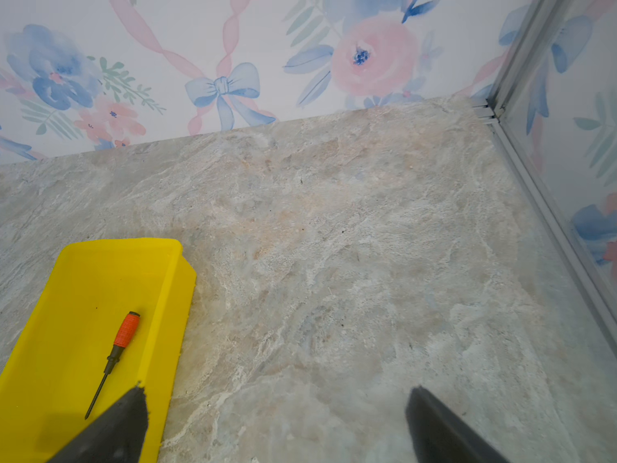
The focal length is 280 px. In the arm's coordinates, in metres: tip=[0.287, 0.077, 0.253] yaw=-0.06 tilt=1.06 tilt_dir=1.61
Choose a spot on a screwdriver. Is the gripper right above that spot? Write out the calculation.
Screwdriver: at (130, 323)
Spot straight below the gripper: (314, 425)
Offset right in the image ≈ -0.235 m
Offset up in the image ≈ 0.112 m
Image right, in the arm's axes = (cos(yaw), sin(yaw)) = (cos(-0.06), sin(-0.06)) = (0.998, -0.060)
Image up, in the arm's axes = (-sin(yaw), cos(yaw)) = (0.060, 0.998)
Move = offset right × image right + offset up × image up = -0.235 × (0.998, -0.060) + 0.112 × (0.060, 0.998) = (-0.228, 0.126) m
New position = tip + move = (0.287, 0.077) + (-0.228, 0.126) = (0.059, 0.203) m
Length of the move = √((-0.228)² + 0.126²) = 0.260 m
Lined up (within 0.02 m)? 0.260 ≥ 0.02, so no
